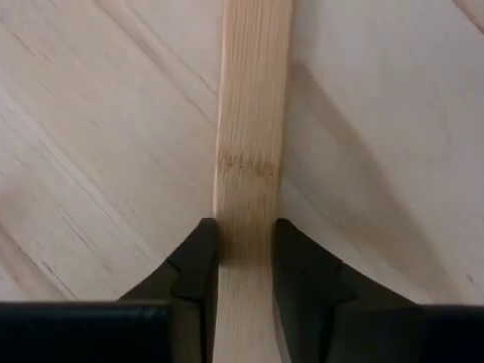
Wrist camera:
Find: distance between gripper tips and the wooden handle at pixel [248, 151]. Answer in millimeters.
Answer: 31 millimeters
